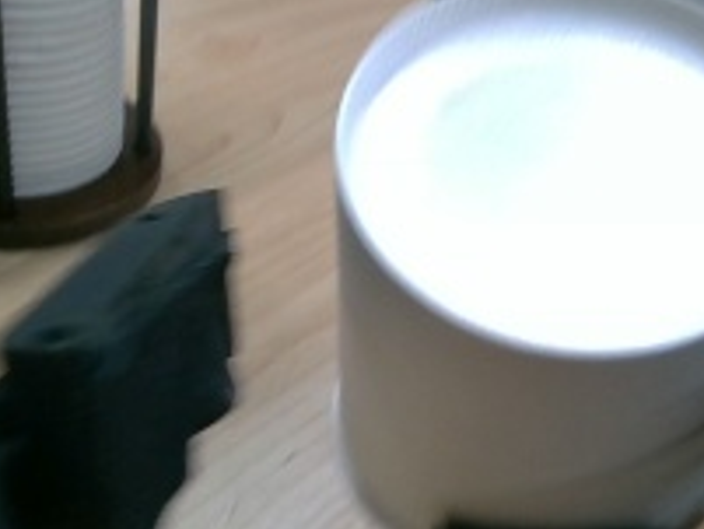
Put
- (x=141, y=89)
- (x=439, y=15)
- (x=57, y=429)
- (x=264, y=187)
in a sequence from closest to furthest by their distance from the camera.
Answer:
1. (x=57, y=429)
2. (x=439, y=15)
3. (x=141, y=89)
4. (x=264, y=187)

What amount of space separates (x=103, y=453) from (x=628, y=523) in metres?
0.082

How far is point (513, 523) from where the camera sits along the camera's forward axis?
11.7 cm

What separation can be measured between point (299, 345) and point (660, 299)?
20.3 cm

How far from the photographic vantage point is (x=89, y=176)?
30.7cm

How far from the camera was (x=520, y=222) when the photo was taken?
100 mm

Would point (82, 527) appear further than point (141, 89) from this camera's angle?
No

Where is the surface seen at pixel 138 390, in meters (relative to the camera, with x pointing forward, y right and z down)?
(0.075, -0.020, 0.012)

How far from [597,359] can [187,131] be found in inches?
12.07

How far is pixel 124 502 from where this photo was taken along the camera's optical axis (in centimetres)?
7.4

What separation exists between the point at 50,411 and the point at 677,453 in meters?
0.082

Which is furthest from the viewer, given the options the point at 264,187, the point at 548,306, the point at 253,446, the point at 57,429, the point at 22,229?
the point at 264,187

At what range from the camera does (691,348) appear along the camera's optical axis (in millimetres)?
89

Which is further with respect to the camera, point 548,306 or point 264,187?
point 264,187

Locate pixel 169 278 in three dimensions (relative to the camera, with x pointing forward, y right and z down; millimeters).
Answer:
(83, -19, 1)

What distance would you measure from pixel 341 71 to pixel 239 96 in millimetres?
69

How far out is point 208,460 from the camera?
0.805ft

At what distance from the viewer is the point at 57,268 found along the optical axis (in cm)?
29.0

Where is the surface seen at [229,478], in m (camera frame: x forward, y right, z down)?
(0.243, -0.037, 0.065)

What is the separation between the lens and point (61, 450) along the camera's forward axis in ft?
0.235

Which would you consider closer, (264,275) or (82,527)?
(82,527)

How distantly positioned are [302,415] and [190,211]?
177 mm

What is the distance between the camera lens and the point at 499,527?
0.118 metres
